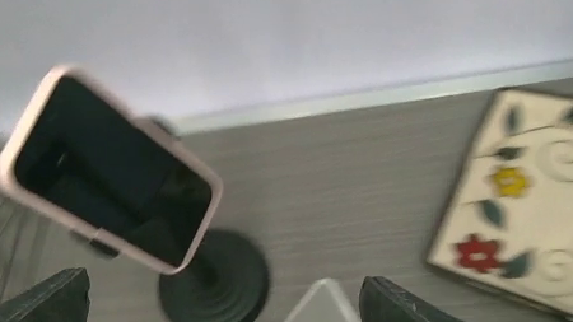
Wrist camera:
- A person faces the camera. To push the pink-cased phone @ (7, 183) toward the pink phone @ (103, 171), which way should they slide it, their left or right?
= left
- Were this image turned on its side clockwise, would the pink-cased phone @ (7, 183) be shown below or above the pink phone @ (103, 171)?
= above
